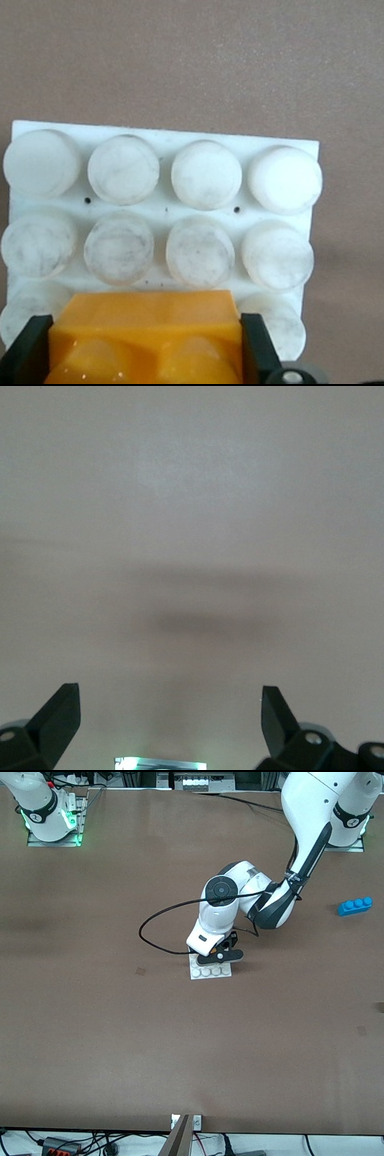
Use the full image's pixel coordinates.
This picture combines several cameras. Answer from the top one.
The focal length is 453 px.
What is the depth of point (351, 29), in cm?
18.9
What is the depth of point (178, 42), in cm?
18.8
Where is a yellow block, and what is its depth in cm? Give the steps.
Location: (146, 361)
Endpoints: (49, 364), (242, 364)
Apparent size = 242 - 49 = 193 px
Real size ≈ 6.0 cm
Distance = focal length · real size / apparent size = 453 · 6.0 / 193 = 14.1 cm
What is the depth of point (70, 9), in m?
0.185
